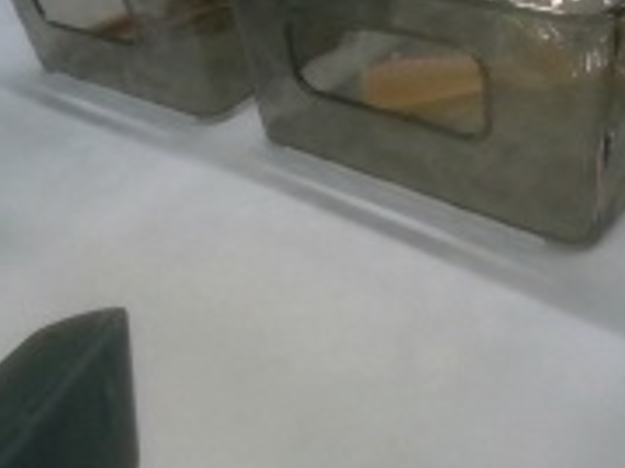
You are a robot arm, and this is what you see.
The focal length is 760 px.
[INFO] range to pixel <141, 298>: 25.8 cm
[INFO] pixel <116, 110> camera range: 37.4 cm
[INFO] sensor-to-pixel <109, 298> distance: 26.1 cm
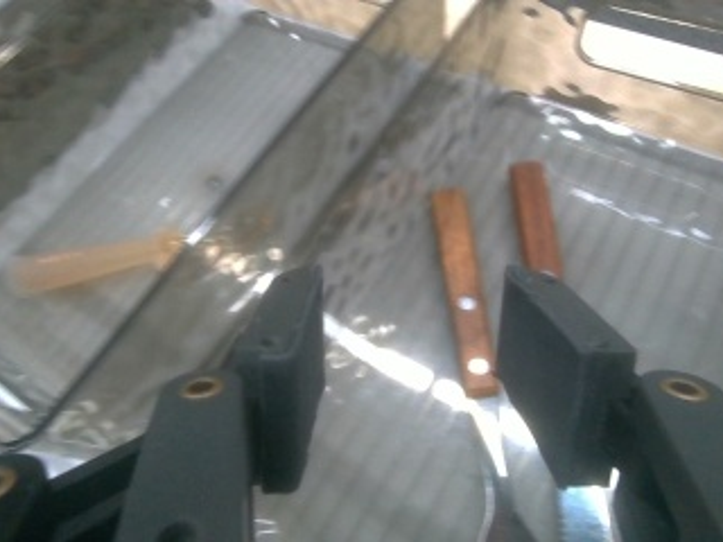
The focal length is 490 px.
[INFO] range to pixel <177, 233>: 25.4 cm
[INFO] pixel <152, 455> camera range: 5.6 cm
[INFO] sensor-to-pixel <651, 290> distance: 21.0 cm
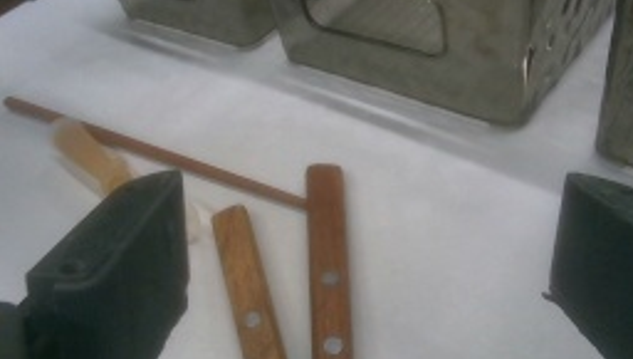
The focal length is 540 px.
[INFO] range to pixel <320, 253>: 20.5 cm
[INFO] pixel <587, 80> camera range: 25.2 cm
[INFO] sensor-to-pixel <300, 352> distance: 19.0 cm
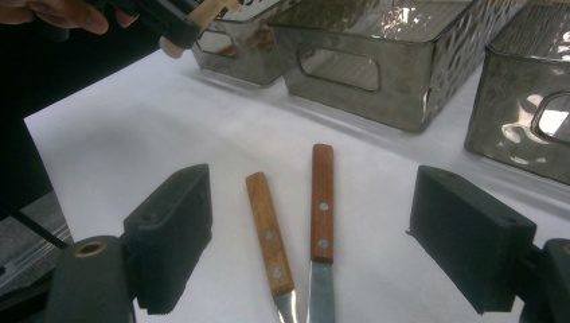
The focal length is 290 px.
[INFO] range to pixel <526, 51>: 22.8 cm
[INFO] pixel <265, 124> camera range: 29.1 cm
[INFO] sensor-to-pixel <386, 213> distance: 19.1 cm
